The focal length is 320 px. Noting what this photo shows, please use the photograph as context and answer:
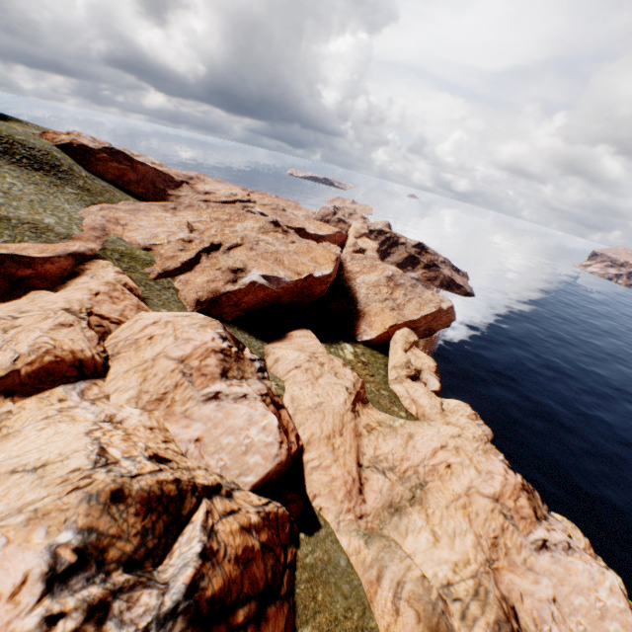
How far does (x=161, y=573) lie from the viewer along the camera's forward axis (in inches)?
437

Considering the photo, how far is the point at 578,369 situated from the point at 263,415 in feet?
244

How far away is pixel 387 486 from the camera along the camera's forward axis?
2458 centimetres

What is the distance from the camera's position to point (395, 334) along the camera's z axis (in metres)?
51.3

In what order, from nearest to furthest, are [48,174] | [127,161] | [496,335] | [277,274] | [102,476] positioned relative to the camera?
[102,476] → [277,274] → [48,174] → [127,161] → [496,335]

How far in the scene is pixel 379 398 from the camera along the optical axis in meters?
39.1

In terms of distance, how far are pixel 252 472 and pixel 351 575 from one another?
8317 millimetres

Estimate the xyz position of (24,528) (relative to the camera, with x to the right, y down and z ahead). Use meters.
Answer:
(-9.21, 6.71, 9.97)

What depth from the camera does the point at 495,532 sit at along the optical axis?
22594mm

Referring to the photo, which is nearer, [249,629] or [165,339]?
[249,629]

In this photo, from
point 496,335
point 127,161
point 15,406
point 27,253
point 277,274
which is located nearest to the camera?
point 15,406

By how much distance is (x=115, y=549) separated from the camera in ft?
34.6

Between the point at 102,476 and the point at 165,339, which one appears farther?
the point at 165,339

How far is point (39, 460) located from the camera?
12.1 meters

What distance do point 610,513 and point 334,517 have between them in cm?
3686

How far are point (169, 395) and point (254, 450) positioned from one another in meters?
7.03

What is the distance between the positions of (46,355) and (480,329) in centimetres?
7621

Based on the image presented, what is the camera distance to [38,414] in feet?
55.0

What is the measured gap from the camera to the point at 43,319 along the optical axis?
73.0ft

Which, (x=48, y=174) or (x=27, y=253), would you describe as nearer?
(x=27, y=253)

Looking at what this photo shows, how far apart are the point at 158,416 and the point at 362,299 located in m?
45.5

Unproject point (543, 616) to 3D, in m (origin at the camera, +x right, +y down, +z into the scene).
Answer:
(14.18, 18.73, 19.69)

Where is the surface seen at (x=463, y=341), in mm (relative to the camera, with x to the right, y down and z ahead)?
(30572, 5215, 65438)
